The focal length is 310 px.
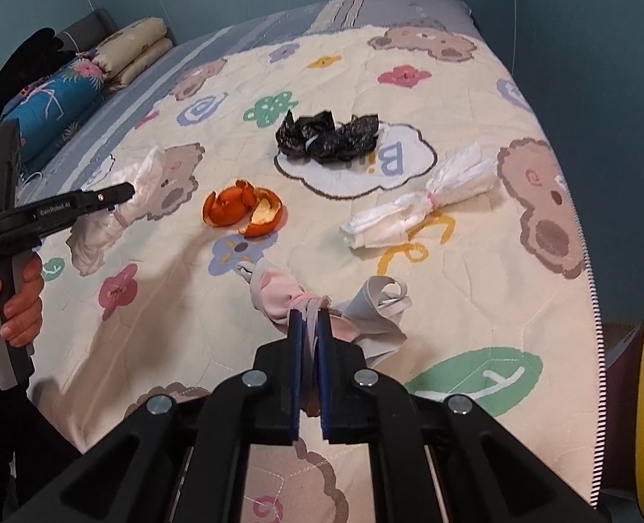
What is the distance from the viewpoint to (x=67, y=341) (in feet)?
0.930

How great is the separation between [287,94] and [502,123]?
34.8 cm

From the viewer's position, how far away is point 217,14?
4.286 ft

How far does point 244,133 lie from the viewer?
43.5cm

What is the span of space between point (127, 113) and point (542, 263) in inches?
48.82

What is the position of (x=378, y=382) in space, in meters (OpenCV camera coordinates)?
(0.016, 0.034, 0.081)

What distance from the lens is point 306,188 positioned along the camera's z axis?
0.337m

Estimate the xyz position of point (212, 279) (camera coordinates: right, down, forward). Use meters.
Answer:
(-0.110, 0.019, 0.295)

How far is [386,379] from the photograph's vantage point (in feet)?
0.269

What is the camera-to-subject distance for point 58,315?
31.3cm

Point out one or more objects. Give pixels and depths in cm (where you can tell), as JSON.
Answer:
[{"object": "blue floral pillow", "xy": [58, 102]}, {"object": "knotted pink-and-white bag", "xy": [287, 301], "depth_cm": 13.8}, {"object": "cartoon-bear quilt", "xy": [481, 325], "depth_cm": 19.8}]

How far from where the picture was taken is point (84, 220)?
224 mm

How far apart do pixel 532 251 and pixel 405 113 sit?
24.5cm

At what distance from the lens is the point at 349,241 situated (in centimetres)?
25.9

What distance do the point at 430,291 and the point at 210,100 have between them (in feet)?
1.887

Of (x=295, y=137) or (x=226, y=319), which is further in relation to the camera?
(x=295, y=137)

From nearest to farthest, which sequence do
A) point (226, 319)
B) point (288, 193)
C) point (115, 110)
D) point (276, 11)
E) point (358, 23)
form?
point (226, 319) < point (288, 193) < point (358, 23) < point (115, 110) < point (276, 11)

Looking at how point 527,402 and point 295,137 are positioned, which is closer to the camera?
point 527,402
